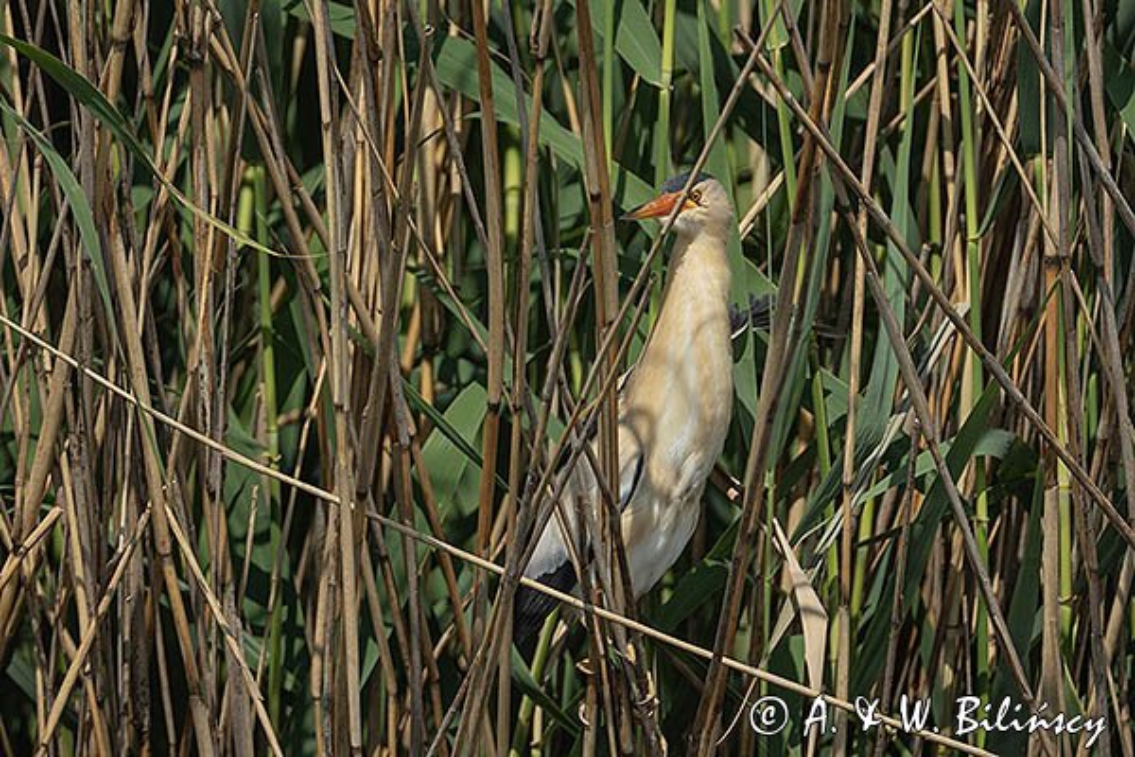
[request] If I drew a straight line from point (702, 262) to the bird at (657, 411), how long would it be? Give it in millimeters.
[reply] Looks like 105 mm.
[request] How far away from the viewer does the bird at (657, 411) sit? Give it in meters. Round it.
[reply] Estimated at 1.68 m.
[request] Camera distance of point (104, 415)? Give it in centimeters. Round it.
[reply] Approximately 149 cm.
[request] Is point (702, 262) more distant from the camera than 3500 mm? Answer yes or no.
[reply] No.
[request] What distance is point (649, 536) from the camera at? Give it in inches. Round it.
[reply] That's 65 in.
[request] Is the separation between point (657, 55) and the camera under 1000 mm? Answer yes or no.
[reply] No.
